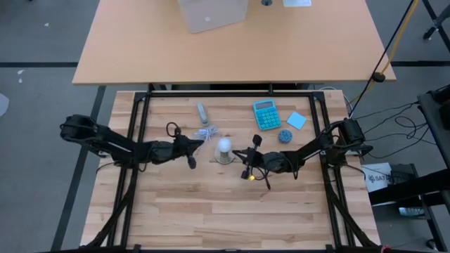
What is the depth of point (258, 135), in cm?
90.4
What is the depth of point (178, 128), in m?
0.929
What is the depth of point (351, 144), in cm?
66.8
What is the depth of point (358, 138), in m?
0.655
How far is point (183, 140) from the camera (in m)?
0.853
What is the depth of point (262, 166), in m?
0.868
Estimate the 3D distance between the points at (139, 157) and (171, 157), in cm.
11.8
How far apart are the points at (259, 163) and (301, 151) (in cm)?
16.5
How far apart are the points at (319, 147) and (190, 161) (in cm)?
47.1
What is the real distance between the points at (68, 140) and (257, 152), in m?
0.632
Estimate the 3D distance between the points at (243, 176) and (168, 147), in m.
0.308
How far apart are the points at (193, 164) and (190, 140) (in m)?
0.110
